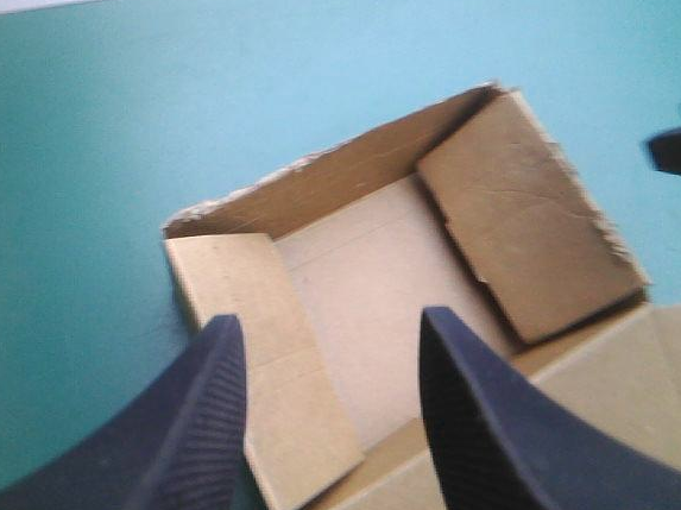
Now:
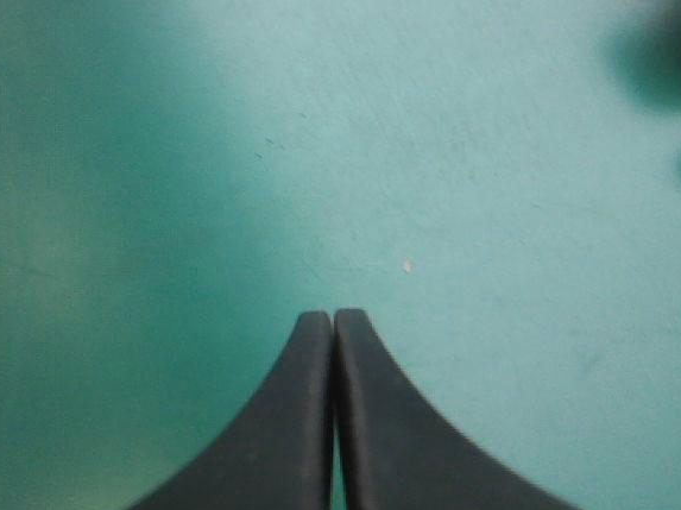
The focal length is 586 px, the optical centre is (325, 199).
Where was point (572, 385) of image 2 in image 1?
out of view
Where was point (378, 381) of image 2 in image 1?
on the gripper
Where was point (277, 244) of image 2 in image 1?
out of view
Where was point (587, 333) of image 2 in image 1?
out of view
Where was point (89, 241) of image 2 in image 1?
out of view
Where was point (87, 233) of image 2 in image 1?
out of view
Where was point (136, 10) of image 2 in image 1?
[3, 300]
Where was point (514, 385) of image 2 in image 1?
out of view
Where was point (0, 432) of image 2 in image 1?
out of view
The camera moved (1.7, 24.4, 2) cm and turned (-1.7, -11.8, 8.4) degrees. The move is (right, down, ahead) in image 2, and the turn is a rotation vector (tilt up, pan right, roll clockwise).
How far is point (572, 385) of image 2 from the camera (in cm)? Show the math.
Match in image 1: out of view, so can't triangulate
Depth by eye ≈ 31.6 cm
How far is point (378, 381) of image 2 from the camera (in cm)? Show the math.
Match in image 1: it moves with the camera, so can't triangulate
Depth by eye ≈ 8.8 cm
